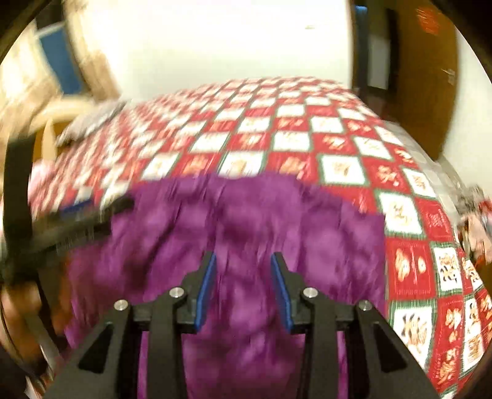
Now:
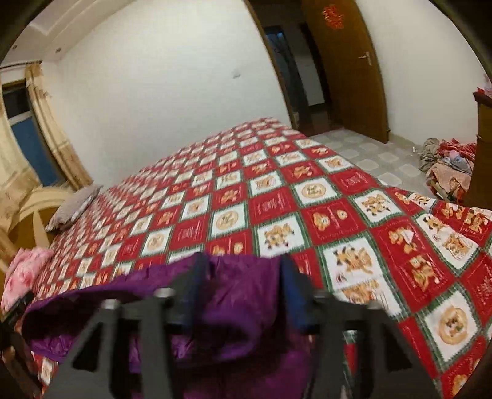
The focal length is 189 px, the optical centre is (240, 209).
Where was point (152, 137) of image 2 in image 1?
[197, 61]
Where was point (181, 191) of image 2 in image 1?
[224, 133]
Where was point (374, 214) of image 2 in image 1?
[444, 279]
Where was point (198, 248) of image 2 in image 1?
hidden
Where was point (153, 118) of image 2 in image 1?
[203, 43]
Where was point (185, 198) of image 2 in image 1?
[228, 145]
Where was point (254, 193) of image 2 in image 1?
[327, 179]
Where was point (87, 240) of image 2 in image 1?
[93, 163]
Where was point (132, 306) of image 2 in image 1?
on the gripper
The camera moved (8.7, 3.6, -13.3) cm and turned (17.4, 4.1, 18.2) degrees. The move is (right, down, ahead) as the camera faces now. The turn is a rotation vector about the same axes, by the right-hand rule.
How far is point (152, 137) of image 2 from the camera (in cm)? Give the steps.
Match in image 1: (197, 61)
Lens distortion: too large to triangulate
Depth: about 191.3 cm
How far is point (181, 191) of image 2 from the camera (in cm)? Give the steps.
Match in image 1: (224, 133)
Lens distortion: too large to triangulate
Depth: about 61.7 cm
